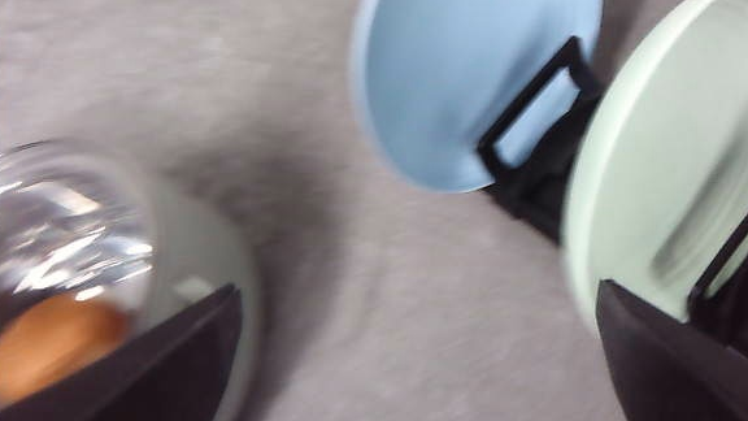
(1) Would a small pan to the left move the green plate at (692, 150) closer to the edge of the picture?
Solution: Yes
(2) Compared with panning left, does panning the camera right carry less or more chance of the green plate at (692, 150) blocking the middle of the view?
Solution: More
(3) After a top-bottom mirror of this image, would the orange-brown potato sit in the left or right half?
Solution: Left
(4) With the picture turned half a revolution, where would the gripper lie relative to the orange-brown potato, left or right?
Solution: Left
